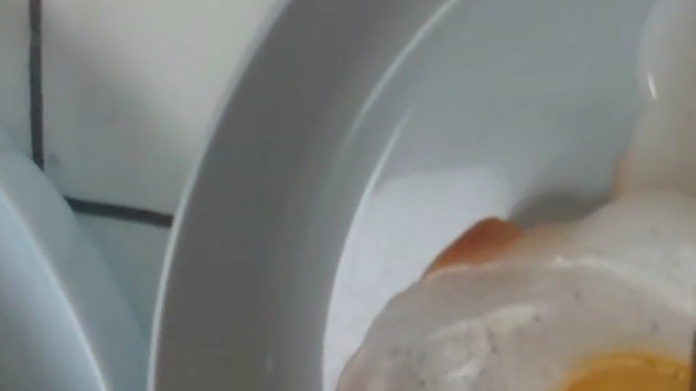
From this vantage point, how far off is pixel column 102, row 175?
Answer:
That's 21 cm.
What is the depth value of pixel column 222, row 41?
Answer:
Maybe 19 cm.
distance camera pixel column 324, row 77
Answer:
Approximately 17 cm.
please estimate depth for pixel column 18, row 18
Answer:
Close to 21 cm.
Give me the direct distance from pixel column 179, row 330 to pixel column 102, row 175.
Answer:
It's about 4 cm.
